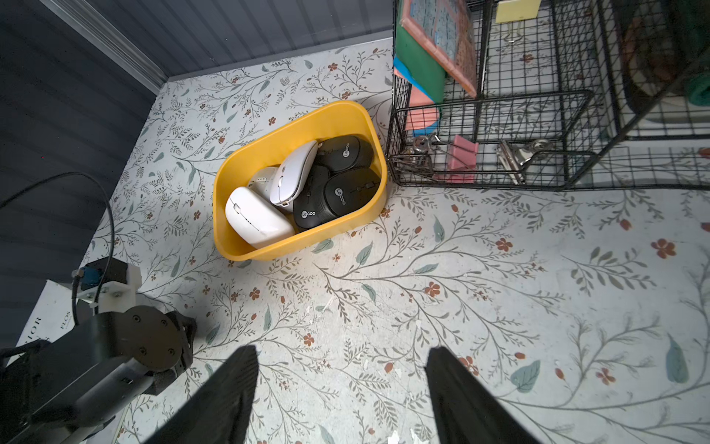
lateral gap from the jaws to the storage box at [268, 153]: 4.8 inches to the left
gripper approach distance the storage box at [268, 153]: 12.9 inches
